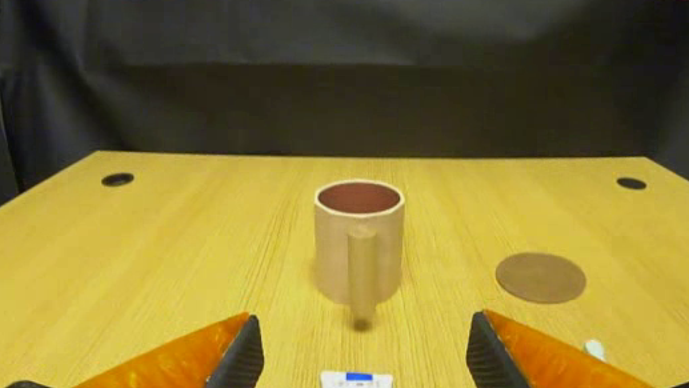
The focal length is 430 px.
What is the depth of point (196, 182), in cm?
56.2
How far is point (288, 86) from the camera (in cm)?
65.0
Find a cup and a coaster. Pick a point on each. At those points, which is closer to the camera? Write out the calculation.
Cup: pixel (359, 239), depth ~ 28.7 cm
Coaster: pixel (539, 278), depth ~ 35.4 cm
Comparison: 28.7 < 35.4
Closer: cup
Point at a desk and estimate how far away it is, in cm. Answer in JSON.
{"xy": [124, 262], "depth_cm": 35.3}
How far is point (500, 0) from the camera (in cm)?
60.6
